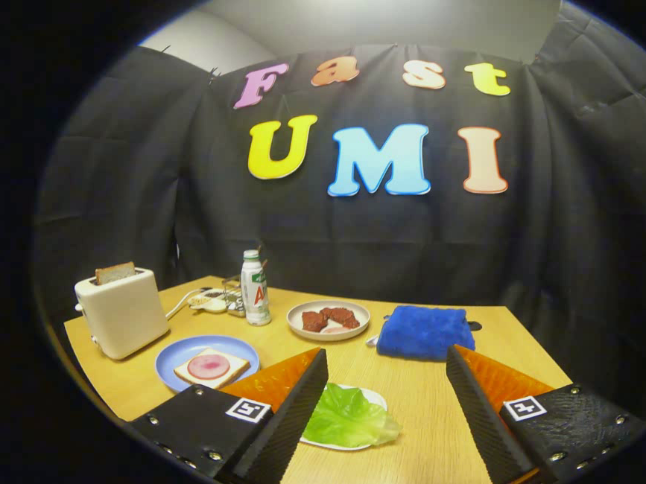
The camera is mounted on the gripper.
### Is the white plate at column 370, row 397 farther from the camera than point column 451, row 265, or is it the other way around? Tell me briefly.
It's point column 451, row 265.

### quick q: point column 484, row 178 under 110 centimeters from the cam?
yes

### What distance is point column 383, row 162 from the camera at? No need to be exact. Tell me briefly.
Maybe 77 centimeters.

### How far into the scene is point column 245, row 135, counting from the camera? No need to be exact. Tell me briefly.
Around 97 centimeters.

